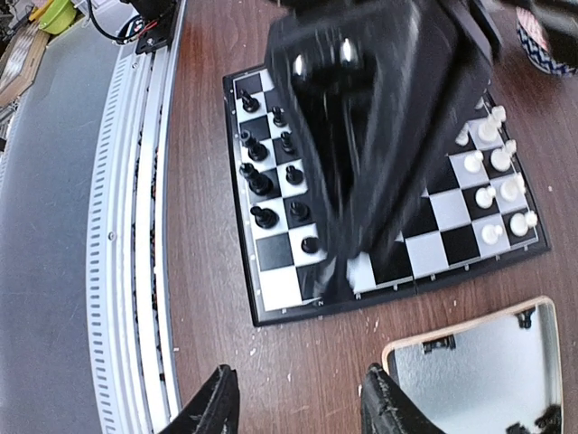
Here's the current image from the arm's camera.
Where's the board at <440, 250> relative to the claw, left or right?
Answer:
Right.
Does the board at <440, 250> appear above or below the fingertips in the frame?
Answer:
Above.
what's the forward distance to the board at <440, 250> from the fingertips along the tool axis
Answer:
14.2 cm.
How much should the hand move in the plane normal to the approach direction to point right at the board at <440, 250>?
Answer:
Right by 12.1 cm; down by 3.6 cm.
